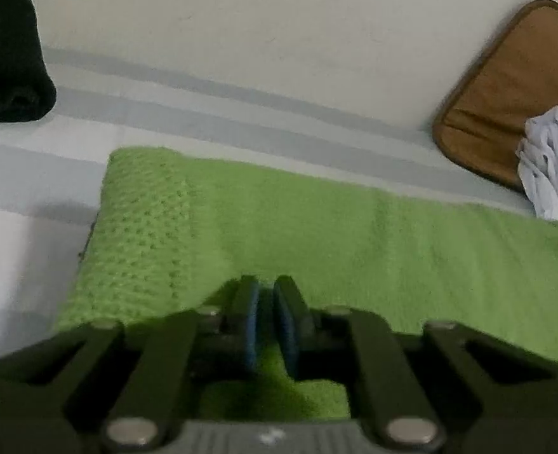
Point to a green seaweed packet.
The camera can't see the green seaweed packet from here.
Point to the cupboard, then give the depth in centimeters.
No cupboard in view, so I can't say.
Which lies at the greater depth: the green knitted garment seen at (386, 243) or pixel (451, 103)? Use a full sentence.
Of the green knitted garment seen at (386, 243) and pixel (451, 103), the one sitting further away is pixel (451, 103).
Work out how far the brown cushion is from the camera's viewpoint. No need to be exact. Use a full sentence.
The distance from the camera to the brown cushion is 54 cm.
